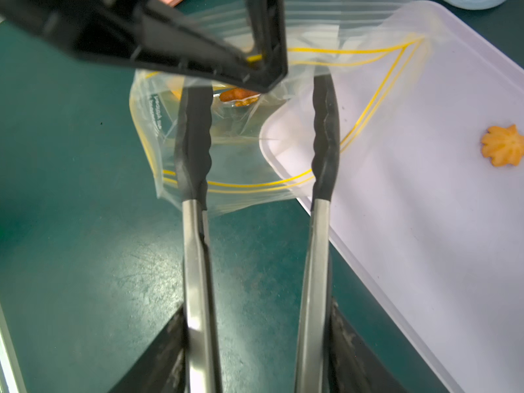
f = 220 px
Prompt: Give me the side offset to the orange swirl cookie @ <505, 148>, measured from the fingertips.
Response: 0.256 metres to the right

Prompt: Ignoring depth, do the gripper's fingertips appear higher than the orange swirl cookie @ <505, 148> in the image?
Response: no

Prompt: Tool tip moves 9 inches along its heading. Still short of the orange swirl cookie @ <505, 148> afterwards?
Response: no

